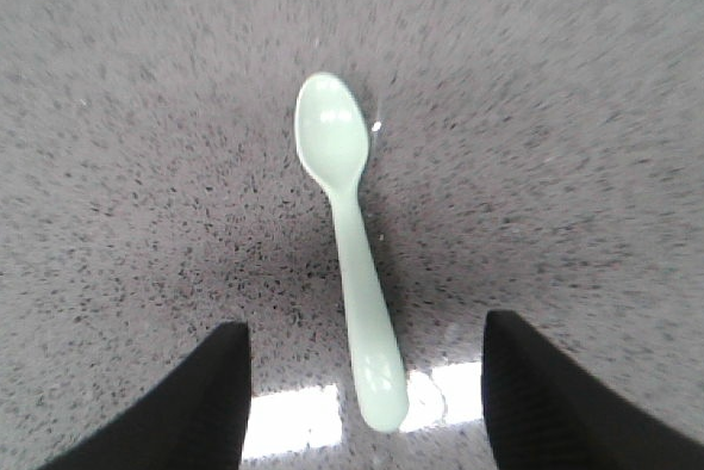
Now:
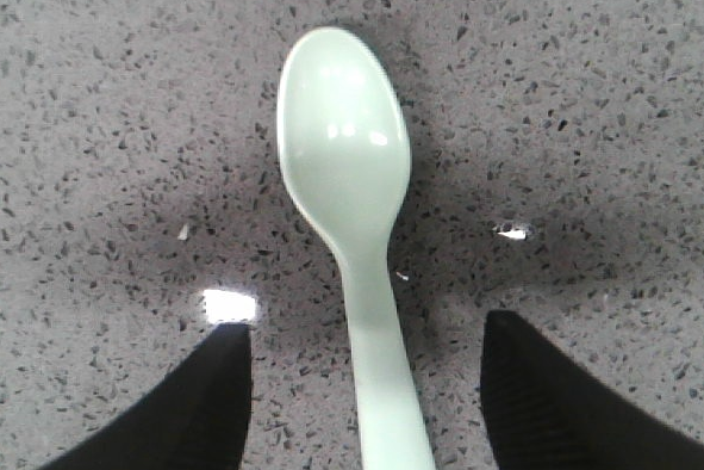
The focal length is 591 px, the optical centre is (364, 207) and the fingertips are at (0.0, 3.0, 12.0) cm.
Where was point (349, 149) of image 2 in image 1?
[333, 122]
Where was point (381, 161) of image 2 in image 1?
[351, 130]
